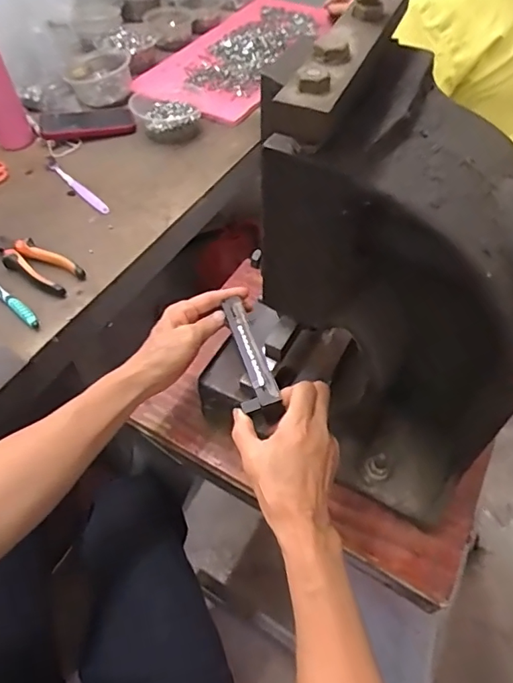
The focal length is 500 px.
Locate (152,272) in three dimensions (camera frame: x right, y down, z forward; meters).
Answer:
(-0.159, -0.108, 0.762)

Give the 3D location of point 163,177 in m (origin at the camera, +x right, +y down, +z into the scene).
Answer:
(-0.153, -0.273, 0.808)

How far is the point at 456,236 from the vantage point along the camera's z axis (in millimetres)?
298

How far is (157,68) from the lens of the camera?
99.3 centimetres

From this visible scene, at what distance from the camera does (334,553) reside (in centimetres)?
39.8

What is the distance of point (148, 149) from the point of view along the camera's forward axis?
34.17 inches

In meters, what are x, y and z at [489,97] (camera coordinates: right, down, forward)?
(0.356, -0.374, 0.728)

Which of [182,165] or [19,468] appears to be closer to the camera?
[19,468]

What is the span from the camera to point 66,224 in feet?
2.401

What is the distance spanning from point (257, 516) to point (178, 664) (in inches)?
23.27

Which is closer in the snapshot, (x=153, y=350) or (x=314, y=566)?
(x=314, y=566)

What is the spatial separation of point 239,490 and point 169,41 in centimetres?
101.6

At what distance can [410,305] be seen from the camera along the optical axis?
0.367 m

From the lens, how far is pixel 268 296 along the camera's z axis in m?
0.416

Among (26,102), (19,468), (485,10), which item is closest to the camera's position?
(19,468)

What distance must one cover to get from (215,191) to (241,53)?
43.1cm

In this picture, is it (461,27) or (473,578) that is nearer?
(461,27)

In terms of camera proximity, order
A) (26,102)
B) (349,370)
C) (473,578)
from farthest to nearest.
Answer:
(473,578) > (26,102) > (349,370)

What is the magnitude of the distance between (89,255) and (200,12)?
0.723m

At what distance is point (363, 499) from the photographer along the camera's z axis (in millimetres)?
549

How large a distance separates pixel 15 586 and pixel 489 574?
927mm

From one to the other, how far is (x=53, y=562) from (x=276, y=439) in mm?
727

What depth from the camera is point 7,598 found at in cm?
69.7
